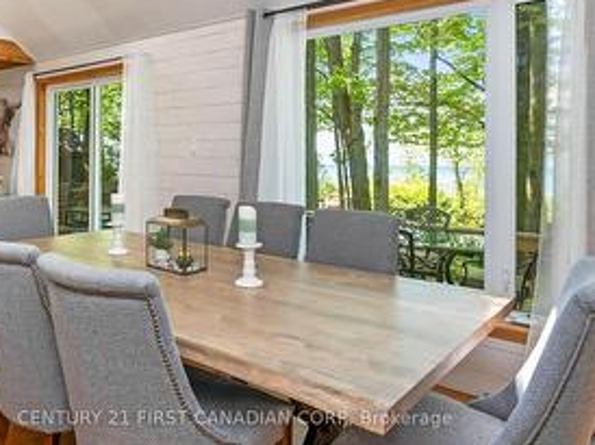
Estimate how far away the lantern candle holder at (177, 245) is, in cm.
228.1
